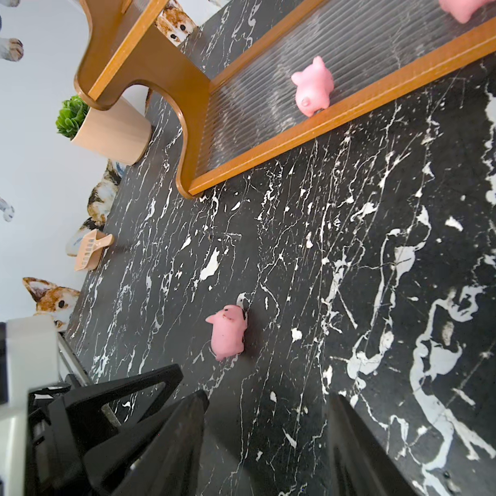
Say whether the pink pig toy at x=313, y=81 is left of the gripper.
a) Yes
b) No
b)

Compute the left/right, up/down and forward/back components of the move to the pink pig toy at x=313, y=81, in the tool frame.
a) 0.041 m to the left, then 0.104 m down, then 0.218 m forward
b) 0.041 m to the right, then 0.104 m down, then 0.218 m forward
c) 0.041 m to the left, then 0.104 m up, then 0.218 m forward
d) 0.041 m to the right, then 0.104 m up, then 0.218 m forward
d)

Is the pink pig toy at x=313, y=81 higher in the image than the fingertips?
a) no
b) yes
b)

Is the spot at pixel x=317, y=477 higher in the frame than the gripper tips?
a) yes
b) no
b)

